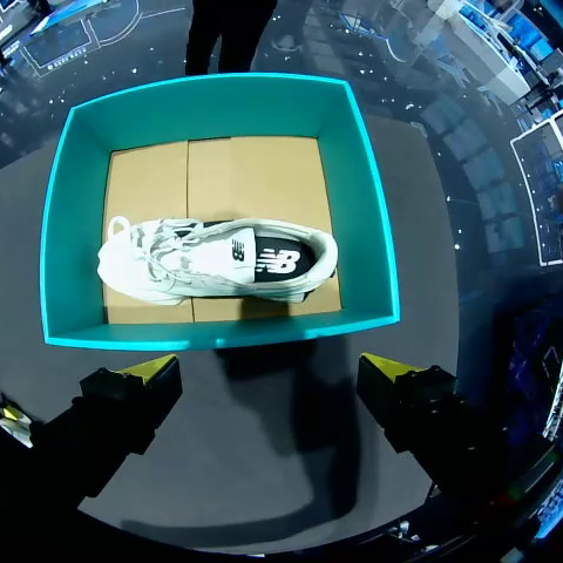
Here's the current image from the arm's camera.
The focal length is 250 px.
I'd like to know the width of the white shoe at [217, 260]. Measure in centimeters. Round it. ~8 cm
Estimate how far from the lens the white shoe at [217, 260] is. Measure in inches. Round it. ~9 in
